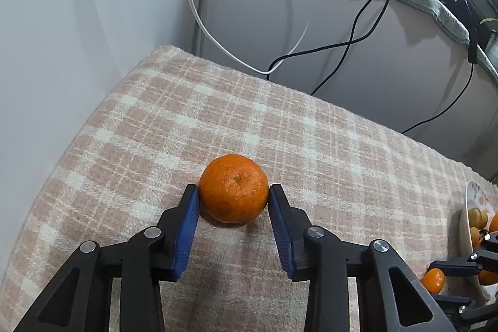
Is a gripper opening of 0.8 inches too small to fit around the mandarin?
Yes
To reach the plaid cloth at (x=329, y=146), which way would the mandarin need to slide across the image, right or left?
Right
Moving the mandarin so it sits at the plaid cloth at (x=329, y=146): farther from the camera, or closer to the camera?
Farther
